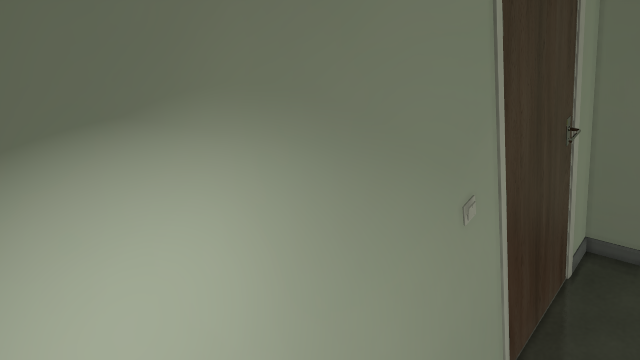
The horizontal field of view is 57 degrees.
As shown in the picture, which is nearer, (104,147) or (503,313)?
(104,147)

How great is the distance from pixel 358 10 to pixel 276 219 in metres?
0.54

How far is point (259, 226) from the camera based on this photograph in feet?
4.37

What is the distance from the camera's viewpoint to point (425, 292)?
205.6cm

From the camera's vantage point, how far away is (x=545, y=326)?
318.9cm

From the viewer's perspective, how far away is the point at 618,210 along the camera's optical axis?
337.1 cm

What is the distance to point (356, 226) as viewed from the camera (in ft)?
5.37

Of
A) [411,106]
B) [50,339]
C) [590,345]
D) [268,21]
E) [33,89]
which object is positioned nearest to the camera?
[33,89]

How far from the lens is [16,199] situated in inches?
35.42

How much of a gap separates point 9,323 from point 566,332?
289.0cm

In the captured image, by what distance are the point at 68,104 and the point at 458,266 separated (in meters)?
1.65

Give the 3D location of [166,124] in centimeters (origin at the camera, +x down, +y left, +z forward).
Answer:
(-10.1, 27.9, 108.2)

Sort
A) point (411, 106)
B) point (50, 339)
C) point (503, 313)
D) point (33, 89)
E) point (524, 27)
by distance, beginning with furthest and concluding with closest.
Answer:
point (503, 313) > point (524, 27) > point (411, 106) > point (50, 339) > point (33, 89)

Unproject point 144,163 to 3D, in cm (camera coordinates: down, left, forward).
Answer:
(-3.0, 31.4, 106.3)

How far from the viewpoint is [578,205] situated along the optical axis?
333.7 cm

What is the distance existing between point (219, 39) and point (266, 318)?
26.20 inches

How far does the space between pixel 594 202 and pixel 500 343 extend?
3.858ft

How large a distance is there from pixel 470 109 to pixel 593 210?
6.074 ft

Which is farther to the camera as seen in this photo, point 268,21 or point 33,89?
point 268,21

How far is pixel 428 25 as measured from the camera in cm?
170.8

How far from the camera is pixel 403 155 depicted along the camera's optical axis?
5.745ft

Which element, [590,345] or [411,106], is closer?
[411,106]

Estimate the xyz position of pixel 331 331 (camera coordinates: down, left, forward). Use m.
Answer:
(0.420, -0.032, 1.649)
